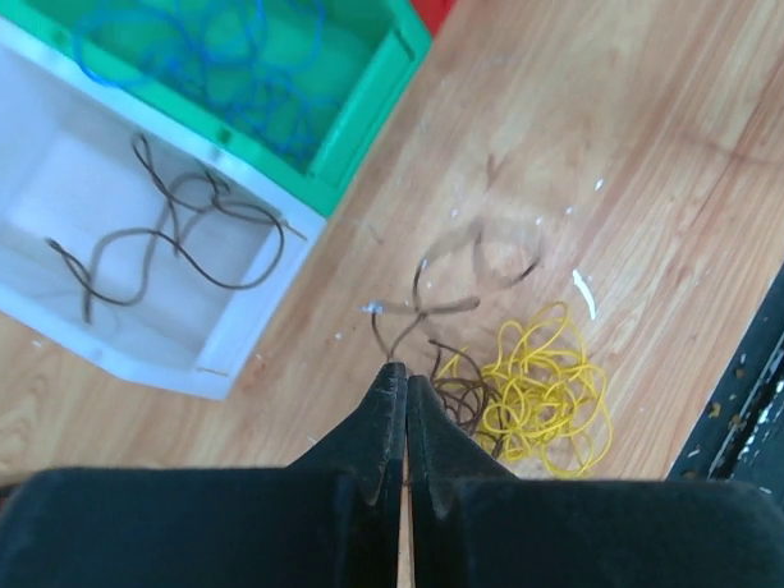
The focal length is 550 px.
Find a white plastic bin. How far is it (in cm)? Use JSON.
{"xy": [13, 173], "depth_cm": 31.3}
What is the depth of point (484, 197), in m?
0.354
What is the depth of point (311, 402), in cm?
34.9
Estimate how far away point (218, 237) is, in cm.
34.0
